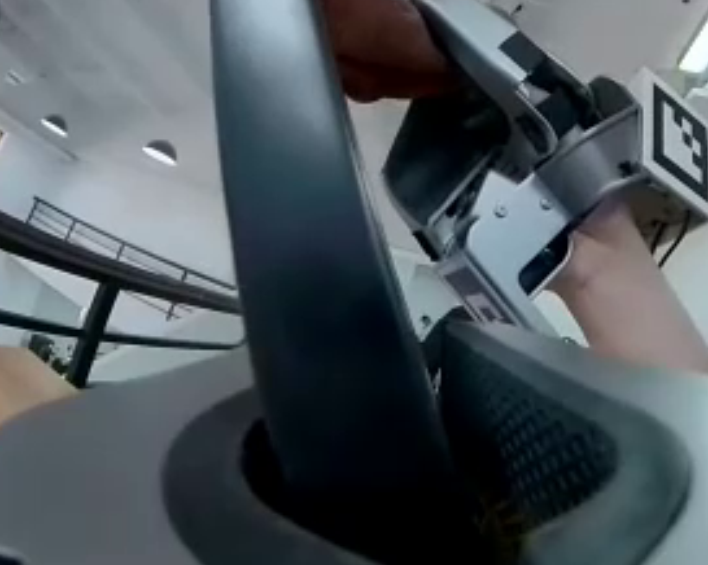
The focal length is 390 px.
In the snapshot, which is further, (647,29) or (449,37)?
(647,29)

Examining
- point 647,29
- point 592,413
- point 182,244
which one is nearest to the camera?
point 592,413

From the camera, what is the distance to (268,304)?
0.280ft

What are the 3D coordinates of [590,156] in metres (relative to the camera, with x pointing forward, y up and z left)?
(0.154, 0.052, -0.108)

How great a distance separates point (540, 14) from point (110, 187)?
757.8 cm

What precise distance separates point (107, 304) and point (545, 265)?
132.7cm

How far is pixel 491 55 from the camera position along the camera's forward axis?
0.502ft

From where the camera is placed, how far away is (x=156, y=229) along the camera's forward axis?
22.606 feet

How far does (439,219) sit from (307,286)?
141 mm

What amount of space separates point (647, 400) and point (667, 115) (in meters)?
0.159

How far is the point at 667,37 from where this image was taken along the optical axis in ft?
6.856

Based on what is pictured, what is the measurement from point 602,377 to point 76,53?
7628mm

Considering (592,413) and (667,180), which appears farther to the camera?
(667,180)

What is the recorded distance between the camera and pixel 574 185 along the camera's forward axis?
161 millimetres

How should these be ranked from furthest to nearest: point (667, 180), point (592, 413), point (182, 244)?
point (182, 244) > point (667, 180) > point (592, 413)

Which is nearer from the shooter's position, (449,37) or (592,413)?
(592,413)

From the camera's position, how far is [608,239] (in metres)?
0.175

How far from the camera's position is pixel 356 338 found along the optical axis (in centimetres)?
8.5

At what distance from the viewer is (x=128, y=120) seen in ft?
22.056

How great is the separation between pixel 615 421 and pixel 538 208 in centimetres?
11.8

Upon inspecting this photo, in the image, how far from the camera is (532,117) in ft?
0.521

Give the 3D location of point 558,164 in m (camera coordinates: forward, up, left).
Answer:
(0.162, 0.050, -0.095)

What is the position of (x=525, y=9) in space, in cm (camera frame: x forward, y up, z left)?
(237.7, 210.3, -135.4)
